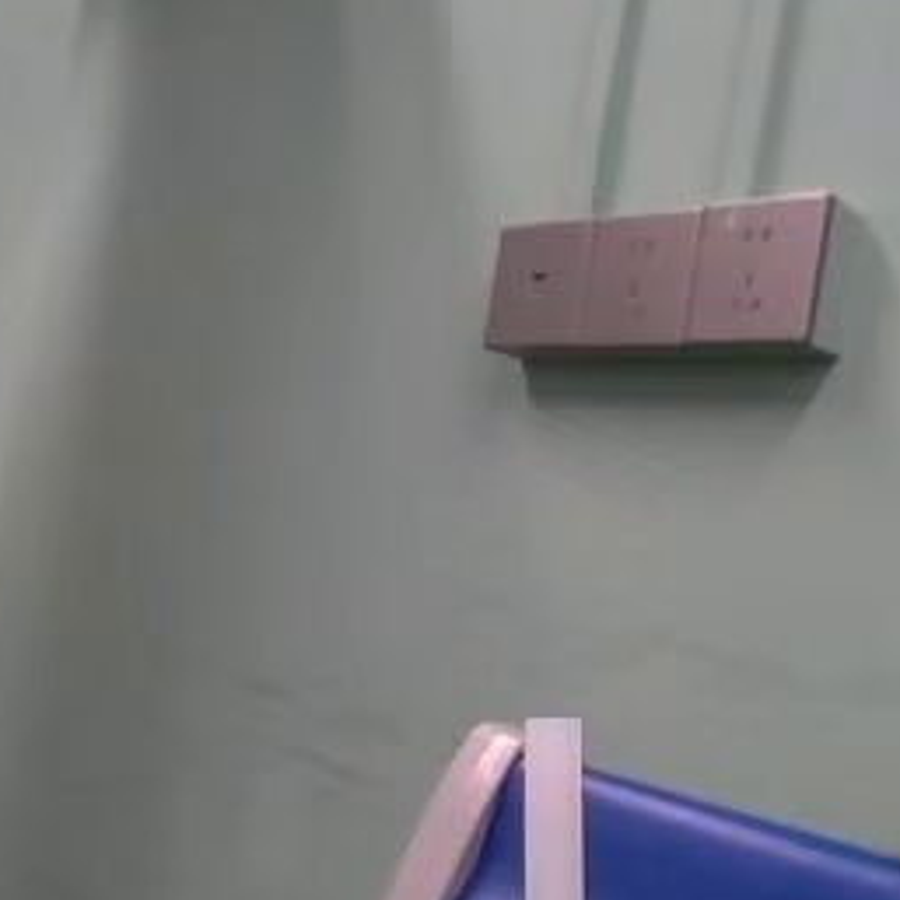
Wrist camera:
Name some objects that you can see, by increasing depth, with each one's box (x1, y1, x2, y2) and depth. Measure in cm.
1. wall power socket: [686, 193, 833, 354], 80.7 cm
2. wall power socket: [578, 210, 704, 350], 87.1 cm
3. wall power socket: [487, 221, 595, 354], 93.6 cm

